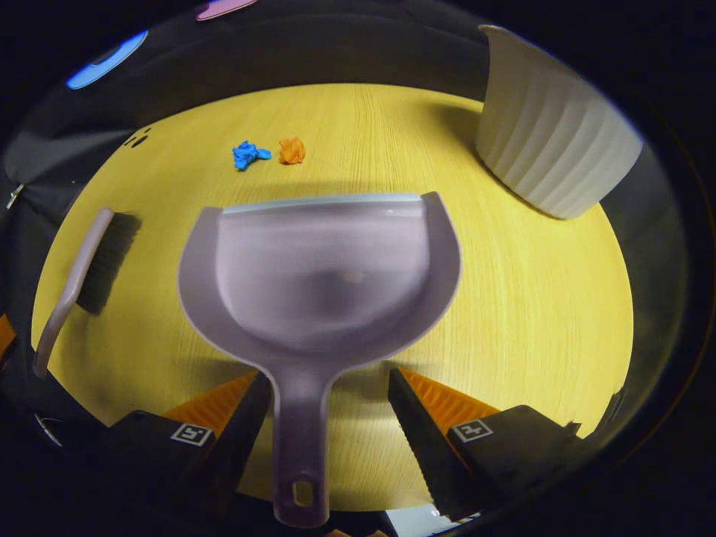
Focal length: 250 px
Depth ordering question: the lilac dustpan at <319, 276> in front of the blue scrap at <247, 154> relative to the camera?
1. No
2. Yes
2
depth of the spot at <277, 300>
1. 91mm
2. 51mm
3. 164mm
3
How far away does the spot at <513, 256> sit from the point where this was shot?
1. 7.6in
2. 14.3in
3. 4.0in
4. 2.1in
1
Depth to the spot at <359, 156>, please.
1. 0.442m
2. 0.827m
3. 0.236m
3
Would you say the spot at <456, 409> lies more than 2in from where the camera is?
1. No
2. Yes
2
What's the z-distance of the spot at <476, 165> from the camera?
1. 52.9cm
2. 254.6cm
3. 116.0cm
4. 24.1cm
4
